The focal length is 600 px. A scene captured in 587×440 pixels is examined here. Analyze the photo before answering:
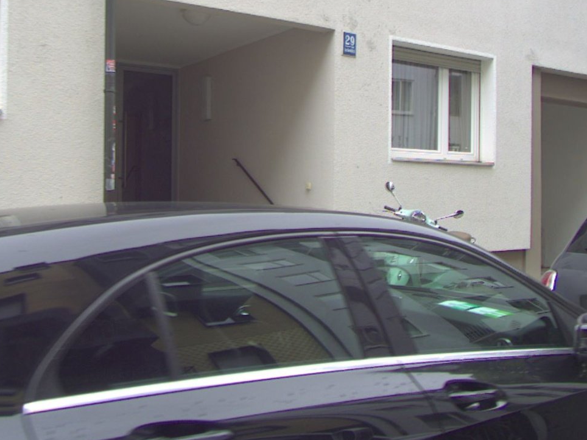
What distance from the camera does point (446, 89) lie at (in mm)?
9186

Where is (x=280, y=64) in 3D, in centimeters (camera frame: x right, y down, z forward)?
(-17, -195, 777)

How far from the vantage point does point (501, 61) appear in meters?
8.92

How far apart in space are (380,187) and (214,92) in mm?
3144

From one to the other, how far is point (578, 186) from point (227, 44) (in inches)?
311

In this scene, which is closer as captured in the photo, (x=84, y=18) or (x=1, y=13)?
(x=1, y=13)

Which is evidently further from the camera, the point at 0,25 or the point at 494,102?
the point at 494,102

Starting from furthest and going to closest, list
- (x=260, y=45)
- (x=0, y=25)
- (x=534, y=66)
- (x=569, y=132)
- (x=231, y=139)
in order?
(x=569, y=132)
(x=534, y=66)
(x=231, y=139)
(x=260, y=45)
(x=0, y=25)

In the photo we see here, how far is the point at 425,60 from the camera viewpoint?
27.2 ft

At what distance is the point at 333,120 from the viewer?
708 cm

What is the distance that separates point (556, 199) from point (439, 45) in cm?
628

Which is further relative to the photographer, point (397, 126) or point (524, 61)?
point (524, 61)

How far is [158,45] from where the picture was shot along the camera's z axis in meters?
8.85

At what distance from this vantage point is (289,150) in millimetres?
7649

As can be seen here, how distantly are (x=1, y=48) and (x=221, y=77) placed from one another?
4433mm

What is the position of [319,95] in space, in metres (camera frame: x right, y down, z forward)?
(0.30, -1.41, 7.14)

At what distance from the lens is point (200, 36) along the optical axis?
331 inches

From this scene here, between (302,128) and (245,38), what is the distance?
1.89 meters

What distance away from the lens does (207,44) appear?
8.87m

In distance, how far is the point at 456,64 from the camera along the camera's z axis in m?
8.70

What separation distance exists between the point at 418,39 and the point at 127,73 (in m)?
5.84

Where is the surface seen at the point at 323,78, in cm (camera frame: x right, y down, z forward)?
(34, -161, 709)

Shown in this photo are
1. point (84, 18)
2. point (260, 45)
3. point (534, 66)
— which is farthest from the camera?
point (534, 66)
